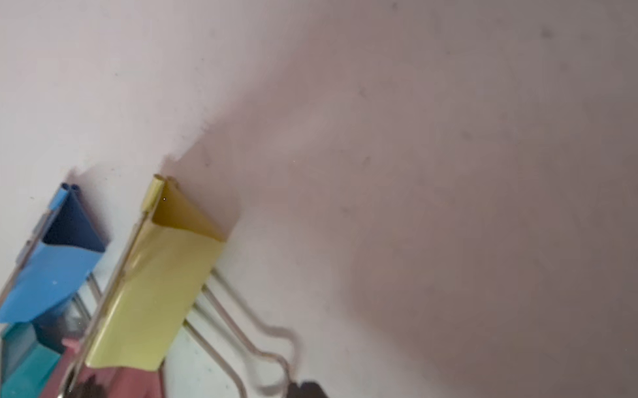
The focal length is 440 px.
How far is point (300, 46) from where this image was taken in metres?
0.12

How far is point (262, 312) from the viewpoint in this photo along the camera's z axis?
0.13m

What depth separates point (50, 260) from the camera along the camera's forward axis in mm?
144

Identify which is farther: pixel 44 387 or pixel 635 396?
pixel 44 387

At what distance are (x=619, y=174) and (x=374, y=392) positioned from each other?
70 millimetres

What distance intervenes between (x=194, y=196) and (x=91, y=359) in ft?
0.19

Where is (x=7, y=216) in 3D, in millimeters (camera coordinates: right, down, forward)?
(-153, 10, 188)

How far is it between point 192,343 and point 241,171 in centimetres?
5.8

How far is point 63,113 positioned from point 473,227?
156 mm

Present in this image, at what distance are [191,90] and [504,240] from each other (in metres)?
0.10

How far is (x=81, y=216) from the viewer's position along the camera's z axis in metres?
0.15

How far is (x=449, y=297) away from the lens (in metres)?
0.11

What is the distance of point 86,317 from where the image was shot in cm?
16.7

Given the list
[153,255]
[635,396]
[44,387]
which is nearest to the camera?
[635,396]

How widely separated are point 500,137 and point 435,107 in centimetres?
1.4

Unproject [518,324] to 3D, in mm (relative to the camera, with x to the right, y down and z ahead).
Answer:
(40, 24, 110)

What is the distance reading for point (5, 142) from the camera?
18.6cm

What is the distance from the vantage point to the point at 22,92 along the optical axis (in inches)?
6.98

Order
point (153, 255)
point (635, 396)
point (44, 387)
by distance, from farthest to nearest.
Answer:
point (44, 387), point (153, 255), point (635, 396)

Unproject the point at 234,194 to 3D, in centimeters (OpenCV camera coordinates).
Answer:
(-2.7, -0.1, 13.5)

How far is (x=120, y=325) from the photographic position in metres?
0.13

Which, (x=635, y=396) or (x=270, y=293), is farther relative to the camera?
(x=270, y=293)

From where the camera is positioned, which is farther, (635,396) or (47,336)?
(47,336)
